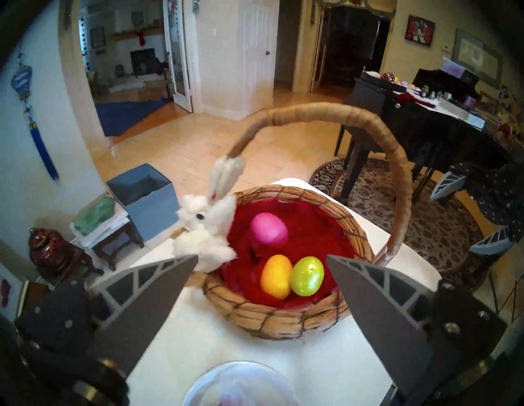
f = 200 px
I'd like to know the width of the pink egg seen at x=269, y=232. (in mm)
48 millimeters
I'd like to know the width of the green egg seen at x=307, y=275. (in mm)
34 millimeters
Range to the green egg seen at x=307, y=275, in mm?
205 millimeters
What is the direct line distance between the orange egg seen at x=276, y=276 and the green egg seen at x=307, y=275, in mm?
37 millimeters
